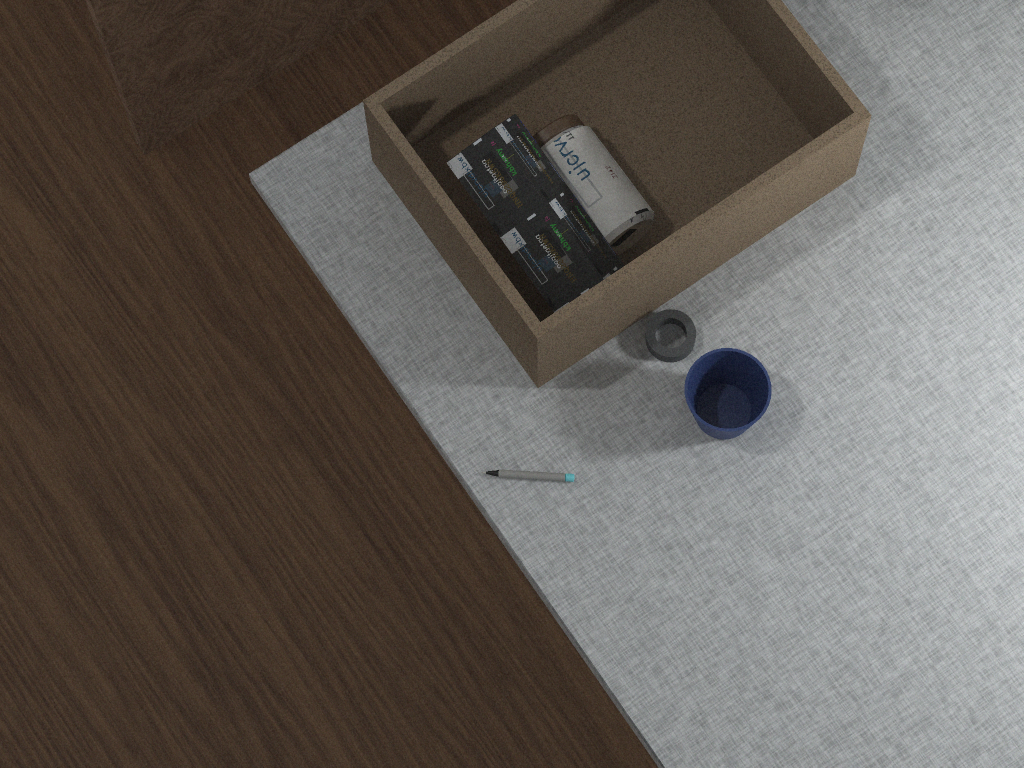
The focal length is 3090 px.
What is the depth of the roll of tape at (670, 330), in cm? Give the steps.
True size ≈ 5.4 cm
Endpoints: (667, 361), (673, 309)
Apparent size = √((673 - 667)² + (361 - 309)²) = 52 px
Distance = focal length × true size / apparent size = 3090 × 5.4 / 52 = 320.9 cm
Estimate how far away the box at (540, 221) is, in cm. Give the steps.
True size ≈ 18.3 cm
Endpoints: (480, 137), (588, 288)
Apparent size = √((588 - 480)² + (288 - 137)²) = 186 px
Distance = focal length × true size / apparent size = 3090 × 18.3 / 186 = 304.0 cm
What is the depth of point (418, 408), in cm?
313.4
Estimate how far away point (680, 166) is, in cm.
320.1
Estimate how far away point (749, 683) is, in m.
3.05
